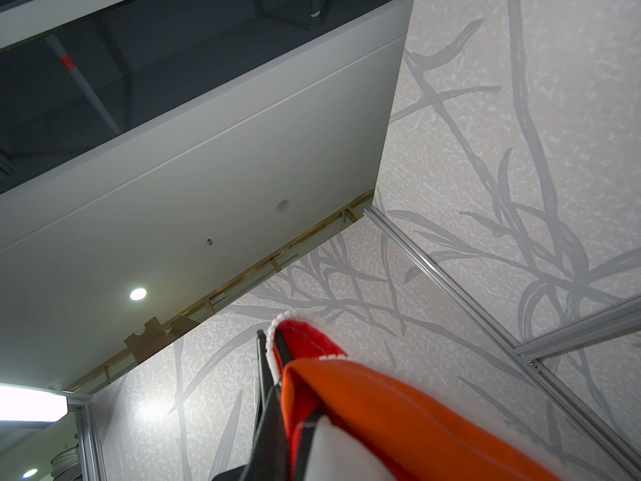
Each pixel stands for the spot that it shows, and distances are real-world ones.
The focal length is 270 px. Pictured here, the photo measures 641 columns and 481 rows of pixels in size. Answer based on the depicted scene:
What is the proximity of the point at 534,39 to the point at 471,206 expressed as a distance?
30.3 cm

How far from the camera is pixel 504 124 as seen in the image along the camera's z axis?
1.709 feet

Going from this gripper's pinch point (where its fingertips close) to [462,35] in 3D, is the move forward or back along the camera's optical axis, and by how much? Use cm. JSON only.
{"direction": "forward", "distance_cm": 40.5}

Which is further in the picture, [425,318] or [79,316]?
[79,316]

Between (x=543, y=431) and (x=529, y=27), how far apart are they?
2.482 feet

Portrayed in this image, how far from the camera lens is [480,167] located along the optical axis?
0.595 metres

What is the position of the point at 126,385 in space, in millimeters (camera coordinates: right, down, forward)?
(-561, 393, 714)

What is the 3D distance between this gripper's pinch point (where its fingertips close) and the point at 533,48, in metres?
0.565

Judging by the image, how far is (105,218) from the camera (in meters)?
1.483

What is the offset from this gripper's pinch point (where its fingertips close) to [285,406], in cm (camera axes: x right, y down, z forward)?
(0.3, -0.6, -1.5)

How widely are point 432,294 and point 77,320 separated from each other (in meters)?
2.395

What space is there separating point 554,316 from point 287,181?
6.331 feet

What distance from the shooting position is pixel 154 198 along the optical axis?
5.267ft

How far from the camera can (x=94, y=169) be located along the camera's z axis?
1.289m

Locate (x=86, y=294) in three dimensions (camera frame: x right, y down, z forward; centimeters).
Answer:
(-166.9, 36.2, 173.2)

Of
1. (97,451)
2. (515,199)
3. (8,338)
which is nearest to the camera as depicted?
(515,199)

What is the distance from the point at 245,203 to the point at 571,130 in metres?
1.961

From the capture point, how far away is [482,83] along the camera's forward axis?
20.24 inches

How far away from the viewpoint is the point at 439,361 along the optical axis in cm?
75.0

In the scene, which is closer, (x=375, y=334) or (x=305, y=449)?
(x=305, y=449)

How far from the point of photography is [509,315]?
2.380ft

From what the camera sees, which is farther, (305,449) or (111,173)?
(111,173)

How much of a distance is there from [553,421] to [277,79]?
1.809 m

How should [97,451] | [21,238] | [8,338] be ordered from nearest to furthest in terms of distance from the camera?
[97,451] → [21,238] → [8,338]

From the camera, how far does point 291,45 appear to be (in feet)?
5.790

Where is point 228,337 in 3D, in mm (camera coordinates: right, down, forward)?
(-278, 272, 778)

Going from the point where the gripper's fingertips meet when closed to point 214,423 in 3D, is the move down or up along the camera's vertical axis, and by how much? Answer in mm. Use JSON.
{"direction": "down", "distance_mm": 395}
